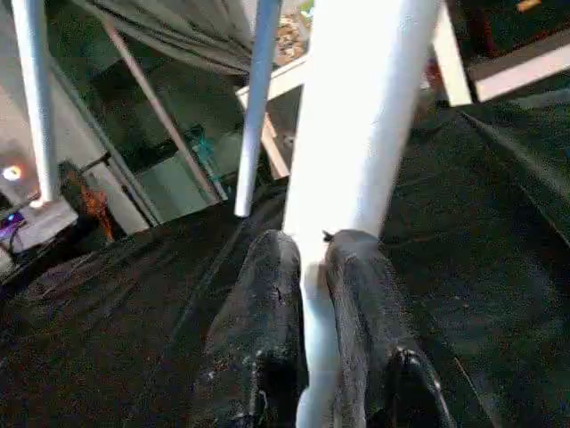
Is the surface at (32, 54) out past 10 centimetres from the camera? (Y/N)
Y
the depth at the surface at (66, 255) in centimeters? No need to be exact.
147
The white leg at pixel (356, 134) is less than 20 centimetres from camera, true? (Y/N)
Y
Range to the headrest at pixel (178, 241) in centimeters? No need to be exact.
headrest not visible
